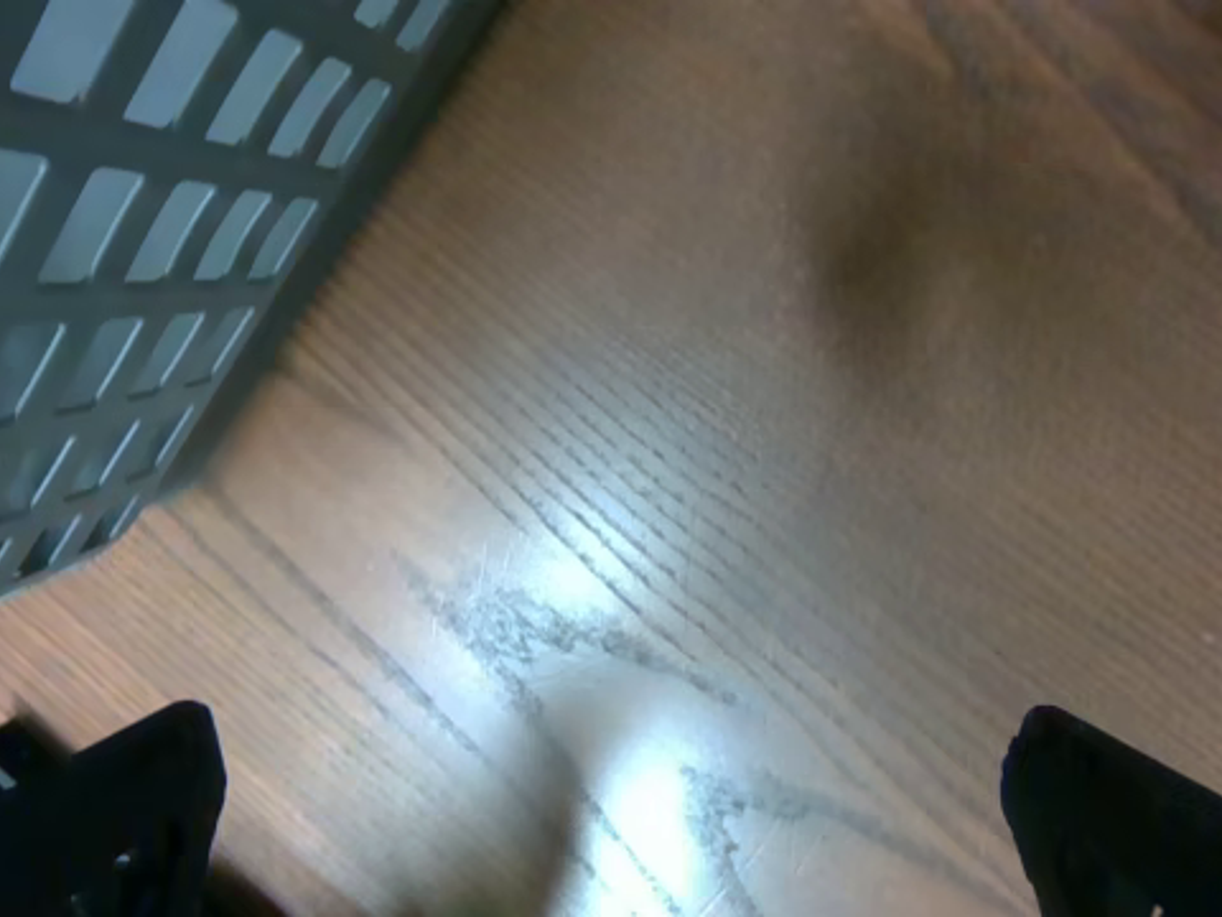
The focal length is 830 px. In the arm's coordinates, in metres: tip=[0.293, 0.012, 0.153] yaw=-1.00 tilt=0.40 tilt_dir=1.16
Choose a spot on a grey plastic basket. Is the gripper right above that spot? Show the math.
Grey plastic basket: at (87, 174)
Where the gripper would land: (727, 503)
Offset right in the image ≈ -0.104 m
Offset up in the image ≈ 0.076 m
Image right, in the arm's axes = (cos(yaw), sin(yaw)) = (cos(-1.00), sin(-1.00)) = (0.540, -0.841)
Image up, in the arm's axes = (-sin(yaw), cos(yaw)) = (0.841, 0.540)
Move = offset right × image right + offset up × image up = -0.104 × (0.540, -0.841) + 0.076 × (0.841, 0.540) = (0.008, 0.129) m
Goal = tip + move = (0.293, 0.012) + (0.008, 0.129) = (0.301, 0.141) m
Distance to move = √(0.008² + 0.129²) = 0.129 m
Lined up (within 0.02 m)? 0.129 ≥ 0.02, so no
